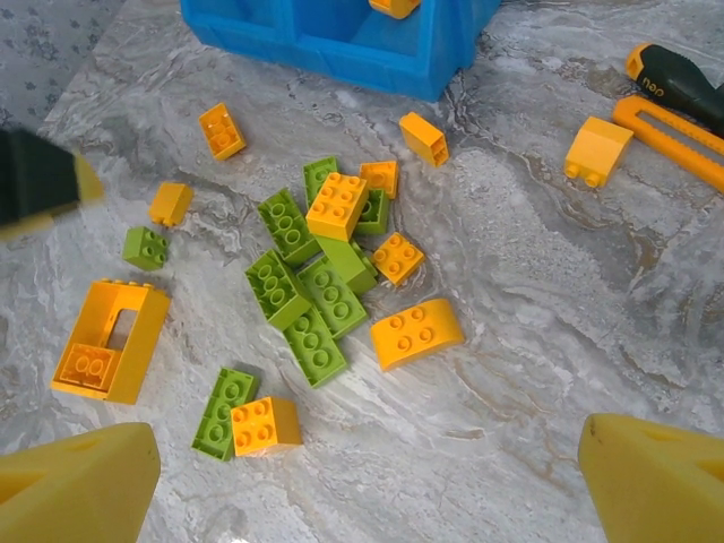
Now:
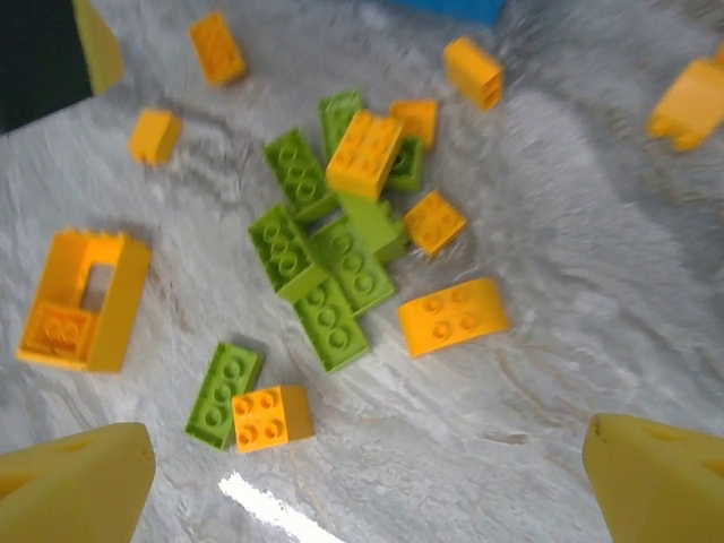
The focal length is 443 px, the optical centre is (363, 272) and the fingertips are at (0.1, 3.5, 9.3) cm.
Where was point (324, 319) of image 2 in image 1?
[308, 343]
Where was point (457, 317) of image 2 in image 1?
[416, 331]
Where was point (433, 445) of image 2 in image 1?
[404, 444]
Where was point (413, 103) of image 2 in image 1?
[378, 163]
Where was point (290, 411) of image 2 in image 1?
[279, 417]
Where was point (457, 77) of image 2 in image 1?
[412, 141]
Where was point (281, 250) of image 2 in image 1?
[272, 287]
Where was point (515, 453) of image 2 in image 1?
[473, 446]
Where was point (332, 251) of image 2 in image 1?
[314, 286]
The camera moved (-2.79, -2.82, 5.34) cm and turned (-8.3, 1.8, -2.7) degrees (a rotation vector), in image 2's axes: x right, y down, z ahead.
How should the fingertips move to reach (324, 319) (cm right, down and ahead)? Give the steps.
Same point in image 1: (308, 343)
Lens distortion: small
Without the rotation = (308, 343) rotated by (8.3, -1.8, 2.7) degrees = (293, 275)
Shift in y = 275 - 319 = -44 px
Pixels from centre = 275 - 272 = 3 px
Depth = (focal length * move down - pixels from centre * move ahead) / shift = (443 * (-2.82) - 3 * 5.34) / (-44) = (-1249.26 - 16.02) / (-44) = -1265.28 / (-44) = 28.8 cm
Right of the camera = (x - centre x) * depth / focal length = (324 - 363) * 28.8 / 443 = -2.5 cm
Down from the camera = (y - centre y) * depth / focal length = (319 - 272) * 28.8 / 443 = 3.1 cm
From the fingertips = (right, down, depth) - fingertips = (-2.5, 3.1, 28.8) - (0.1, 3.5, 9.3) = (-2.6, -0.4, 19.5) cm
Between the fingers? no
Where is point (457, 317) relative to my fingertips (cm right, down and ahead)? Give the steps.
Same point in image 1: (416, 331)
Lens distortion: small
Without the rotation = (416, 331) rotated by (8.3, -1.8, 2.7) degrees = (400, 268)
Shift in x = 400 - 457 = -57 px
Pixels from centre = 400 - 363 = 37 px
Depth = (focal length * move right - pixels from centre * move ahead) / shift = (443 * (-2.79) - 37 * 5.34) / (-57) = (-1235.97 - 197.58) / (-57) = -1433.55 / (-57) = 25.1 cm
Right of the camera = (x - centre x) * depth / focal length = (457 - 363) * 25.1 / 443 = 5.3 cm
Down from the camera = (y - centre y) * depth / focal length = (317 - 272) * 25.1 / 443 = 2.5 cm
From the fingertips = (right, down, depth) - fingertips = (5.3, 2.5, 25.1) - (0.1, 3.5, 9.3) = (5.2, -1.0, 15.8) cm
Between the fingers? no
